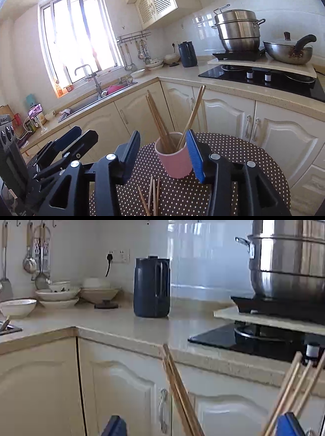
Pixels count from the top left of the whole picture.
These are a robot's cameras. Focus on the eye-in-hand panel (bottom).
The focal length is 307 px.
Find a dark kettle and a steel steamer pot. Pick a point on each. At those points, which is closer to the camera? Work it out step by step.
Dark kettle: at (152, 287), depth ~ 109.4 cm
Steel steamer pot: at (292, 254), depth ~ 76.3 cm
Comparison: 76.3 < 109.4
Answer: steel steamer pot
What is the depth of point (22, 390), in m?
0.812
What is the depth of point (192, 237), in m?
1.327
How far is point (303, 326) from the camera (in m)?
0.722
